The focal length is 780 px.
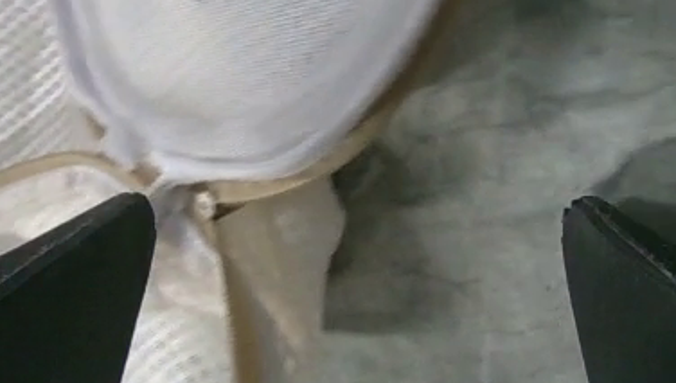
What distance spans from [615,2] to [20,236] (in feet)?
0.610

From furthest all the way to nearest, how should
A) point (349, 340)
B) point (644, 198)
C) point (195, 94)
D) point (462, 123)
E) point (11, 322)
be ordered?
point (349, 340) > point (195, 94) > point (462, 123) > point (644, 198) > point (11, 322)

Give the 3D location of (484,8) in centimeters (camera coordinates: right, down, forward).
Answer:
(3.0, -3.7, 15.5)

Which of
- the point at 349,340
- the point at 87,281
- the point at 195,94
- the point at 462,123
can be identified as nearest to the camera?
the point at 87,281

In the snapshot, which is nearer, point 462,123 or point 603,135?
point 603,135

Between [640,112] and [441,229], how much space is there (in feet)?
0.206

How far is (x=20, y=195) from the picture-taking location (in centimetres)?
23.8

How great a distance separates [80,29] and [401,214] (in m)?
0.107

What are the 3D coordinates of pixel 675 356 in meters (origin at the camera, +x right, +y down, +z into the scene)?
(0.039, 0.019, 0.091)

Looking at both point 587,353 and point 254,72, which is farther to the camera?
point 254,72

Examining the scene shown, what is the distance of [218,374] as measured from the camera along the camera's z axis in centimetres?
19.3

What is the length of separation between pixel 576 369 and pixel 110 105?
13.6 cm

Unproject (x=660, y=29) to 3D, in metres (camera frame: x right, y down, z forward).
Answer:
(0.055, -0.028, 0.128)

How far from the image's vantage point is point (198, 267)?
0.615ft

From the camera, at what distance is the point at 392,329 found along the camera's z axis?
0.215m

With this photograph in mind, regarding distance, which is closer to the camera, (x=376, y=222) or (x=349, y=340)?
(x=376, y=222)

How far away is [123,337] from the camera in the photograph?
0.445 feet

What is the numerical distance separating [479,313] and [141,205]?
8.5cm

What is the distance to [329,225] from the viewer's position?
0.198m

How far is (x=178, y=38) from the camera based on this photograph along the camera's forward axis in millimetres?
197

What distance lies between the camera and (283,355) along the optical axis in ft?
0.614

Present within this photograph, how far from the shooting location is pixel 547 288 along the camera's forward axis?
6.63 inches

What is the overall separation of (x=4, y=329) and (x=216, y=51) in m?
0.106
